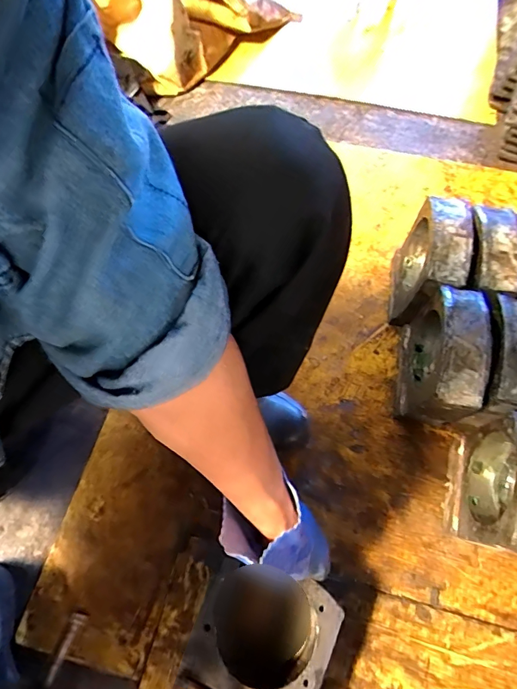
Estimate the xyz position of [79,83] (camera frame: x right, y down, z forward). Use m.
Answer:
(-0.069, -0.101, 0.157)

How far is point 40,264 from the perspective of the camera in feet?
0.594

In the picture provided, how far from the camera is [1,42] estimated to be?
0.465 feet

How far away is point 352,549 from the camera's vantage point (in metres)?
0.609

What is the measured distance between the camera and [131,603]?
575mm

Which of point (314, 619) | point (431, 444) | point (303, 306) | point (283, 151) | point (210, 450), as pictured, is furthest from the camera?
point (431, 444)

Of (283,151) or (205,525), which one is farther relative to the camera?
(205,525)

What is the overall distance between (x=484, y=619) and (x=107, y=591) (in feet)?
1.744

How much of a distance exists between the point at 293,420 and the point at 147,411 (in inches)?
14.76

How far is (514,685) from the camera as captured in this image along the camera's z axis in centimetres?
54.0

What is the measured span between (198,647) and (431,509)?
0.383m

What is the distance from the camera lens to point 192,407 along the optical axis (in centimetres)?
29.6

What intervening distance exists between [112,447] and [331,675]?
0.446 m

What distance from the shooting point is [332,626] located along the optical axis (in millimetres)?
496

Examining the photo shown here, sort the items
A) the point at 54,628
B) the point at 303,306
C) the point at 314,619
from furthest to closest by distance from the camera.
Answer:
the point at 54,628 → the point at 314,619 → the point at 303,306

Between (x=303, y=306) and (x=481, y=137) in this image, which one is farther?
(x=481, y=137)

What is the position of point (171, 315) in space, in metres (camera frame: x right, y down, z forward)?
(-0.051, -0.017, 0.240)

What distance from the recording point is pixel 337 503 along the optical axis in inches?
25.00

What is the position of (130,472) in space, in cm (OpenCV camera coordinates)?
(-20.4, 20.4, 65.5)

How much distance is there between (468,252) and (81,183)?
55.4 centimetres

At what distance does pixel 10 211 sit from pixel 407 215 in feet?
2.492

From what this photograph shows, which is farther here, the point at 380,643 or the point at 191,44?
the point at 191,44

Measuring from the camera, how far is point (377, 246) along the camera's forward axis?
79.6cm
